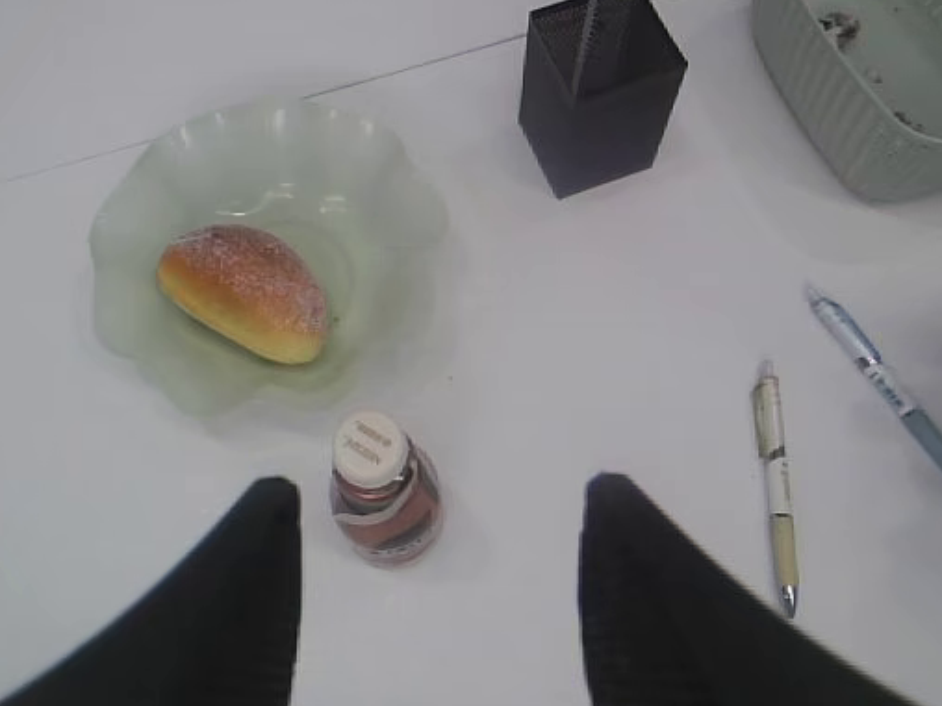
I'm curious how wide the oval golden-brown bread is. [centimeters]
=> approximately 6.7 centimetres
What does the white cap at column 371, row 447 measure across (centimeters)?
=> approximately 3.2 centimetres
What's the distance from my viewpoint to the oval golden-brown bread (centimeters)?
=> approximately 53.3 centimetres
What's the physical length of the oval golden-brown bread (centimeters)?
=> approximately 10.7 centimetres
